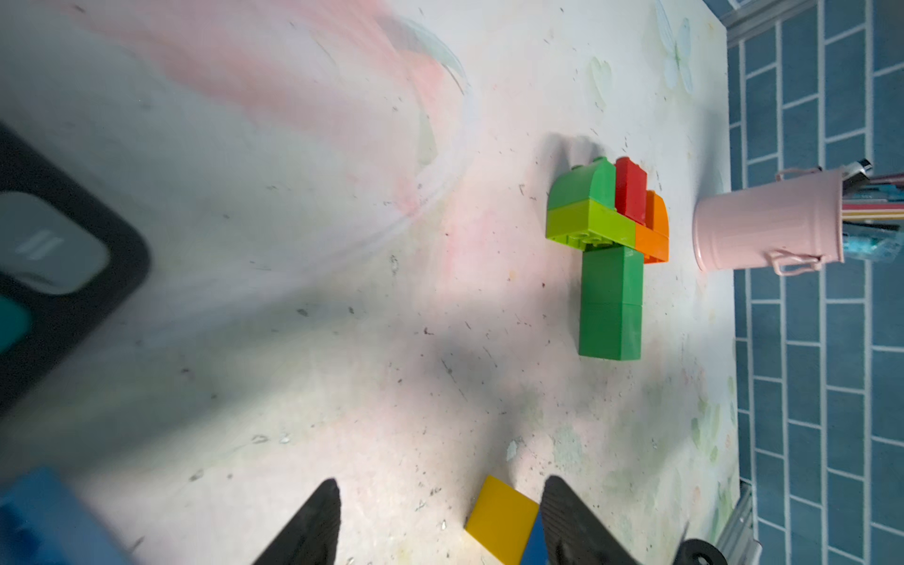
Camera frame vertical offset sign from the gripper's centerline for the yellow brick at (504, 514)	Down
the green brick at (613, 267) horizontal side vs hand	Right
L/R of the yellow brick at (504, 514) w.r.t. gripper	Right
distance camera to the green brick at (613, 267)	231 millimetres
